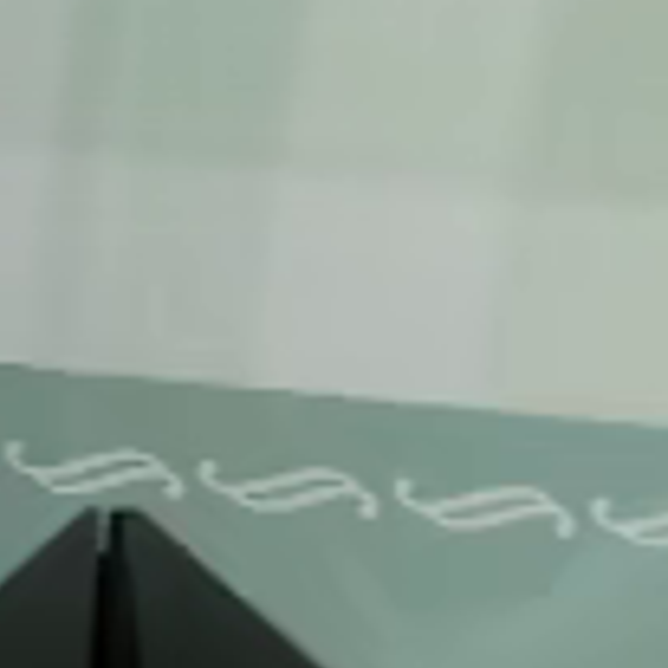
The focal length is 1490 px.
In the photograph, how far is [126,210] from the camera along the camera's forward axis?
270 mm

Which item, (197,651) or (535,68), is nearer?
(197,651)

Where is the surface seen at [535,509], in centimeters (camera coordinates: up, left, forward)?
(-3.3, -3.8, 29.6)

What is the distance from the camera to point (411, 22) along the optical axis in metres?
0.27

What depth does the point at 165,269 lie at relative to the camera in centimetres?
27.4

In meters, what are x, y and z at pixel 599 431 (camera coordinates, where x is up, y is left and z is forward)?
(-0.018, -0.049, 0.292)

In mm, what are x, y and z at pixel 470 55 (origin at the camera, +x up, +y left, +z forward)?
(50, -24, 269)

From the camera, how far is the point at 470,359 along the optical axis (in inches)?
11.21

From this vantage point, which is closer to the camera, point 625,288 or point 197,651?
point 197,651

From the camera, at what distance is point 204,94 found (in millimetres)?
265

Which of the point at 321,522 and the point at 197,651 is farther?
the point at 321,522

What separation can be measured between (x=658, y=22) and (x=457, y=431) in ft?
0.27

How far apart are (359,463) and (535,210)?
5.8 centimetres

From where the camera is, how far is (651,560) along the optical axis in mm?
302

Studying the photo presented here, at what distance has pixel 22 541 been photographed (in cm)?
28.6

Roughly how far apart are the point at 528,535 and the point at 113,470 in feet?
0.27

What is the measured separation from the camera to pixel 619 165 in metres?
0.28

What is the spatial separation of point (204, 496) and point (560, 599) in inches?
2.85

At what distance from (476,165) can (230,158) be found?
44mm

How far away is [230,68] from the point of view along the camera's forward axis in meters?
0.26
